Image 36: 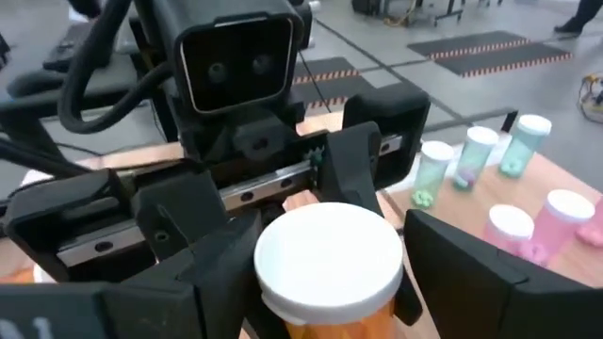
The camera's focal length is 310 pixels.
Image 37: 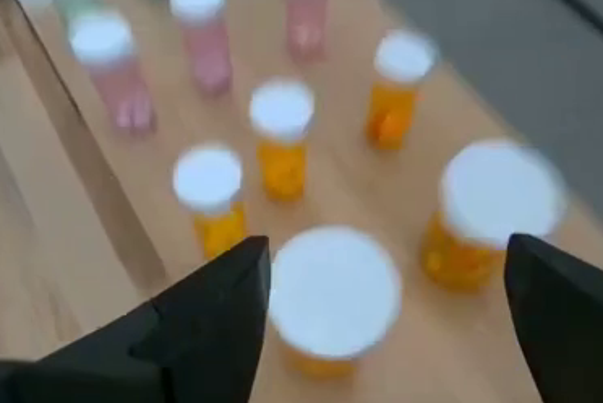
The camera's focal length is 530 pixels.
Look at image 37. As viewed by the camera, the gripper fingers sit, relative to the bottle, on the right.
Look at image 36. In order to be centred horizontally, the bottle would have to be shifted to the left.
